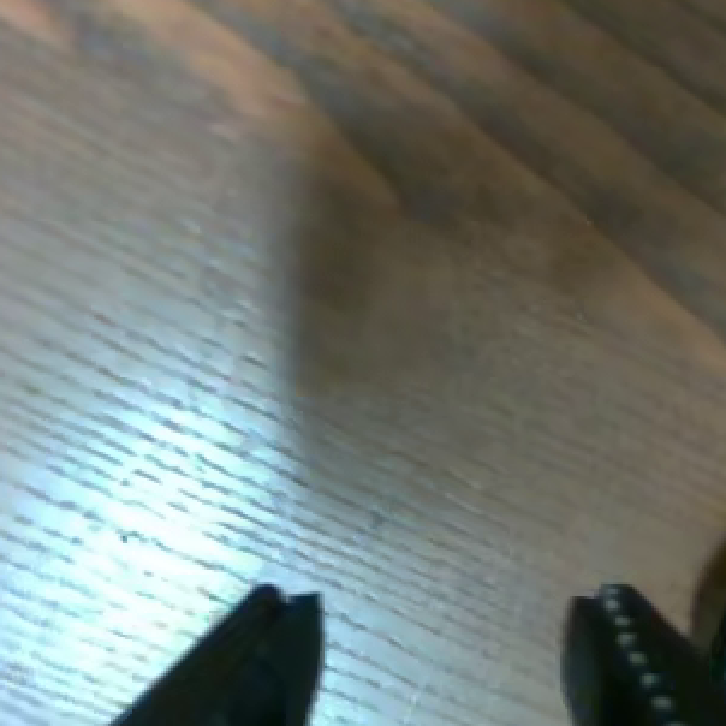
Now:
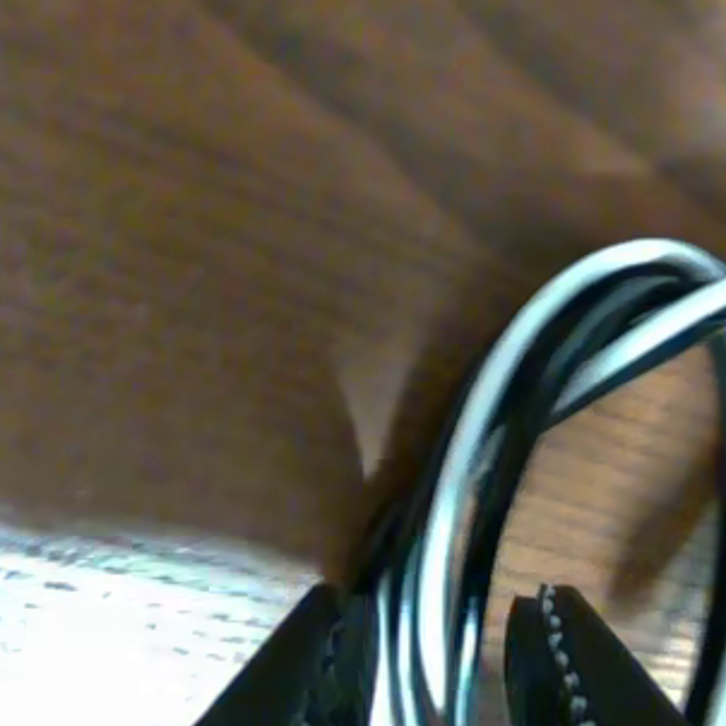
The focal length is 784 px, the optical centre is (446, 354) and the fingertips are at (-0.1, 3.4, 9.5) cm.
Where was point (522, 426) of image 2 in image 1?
out of view
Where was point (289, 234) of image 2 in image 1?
[651, 382]
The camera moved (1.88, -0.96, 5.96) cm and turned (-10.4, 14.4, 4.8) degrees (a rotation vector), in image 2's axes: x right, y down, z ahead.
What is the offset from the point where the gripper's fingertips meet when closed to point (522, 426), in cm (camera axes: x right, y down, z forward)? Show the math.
In image 1: out of view, so can't triangulate
Depth by eye: about 10.2 cm
Right of the camera = (x - centre x) * depth / focal length = (522 - 446) * 10.2 / 784 = 1.0 cm
Down from the camera = (y - centre y) * depth / focal length = (426 - 354) * 10.2 / 784 = 0.9 cm
Offset = (right, down, depth) - fingertips = (1.0, 0.9, 10.2) - (-0.1, 3.4, 9.5) = (1.1, -2.5, 0.7) cm
Would closing now pinch that exact spot? no
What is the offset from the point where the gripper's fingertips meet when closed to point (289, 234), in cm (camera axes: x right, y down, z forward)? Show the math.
In image 1: (651, 382)
Lens distortion: small
With the camera's turn undone = (651, 382) rotated by (10.4, -14.4, -4.8) degrees = (446, 231)
Shift in x = 446 - 289 = 157 px
Pixels from centre = 446 - 446 = 0 px
Depth = (focal length * move right - pixels from centre * move ahead) / shift = (784 * 1.88 - 0 * 5.96) / 157 = (1473.92 - 0) / 157 = 1473.92 / 157 = 9.4 cm
Right of the camera = (x - centre x) * depth / focal length = (289 - 446) * 9.4 / 784 = -1.9 cm
Down from the camera = (y - centre y) * depth / focal length = (234 - 354) * 9.4 / 784 = -1.4 cm
Offset = (right, down, depth) - fingertips = (-1.9, -1.4, 9.4) - (-0.1, 3.4, 9.5) = (-1.8, -4.8, -0.1) cm
Would closing now pinch that exact spot? no
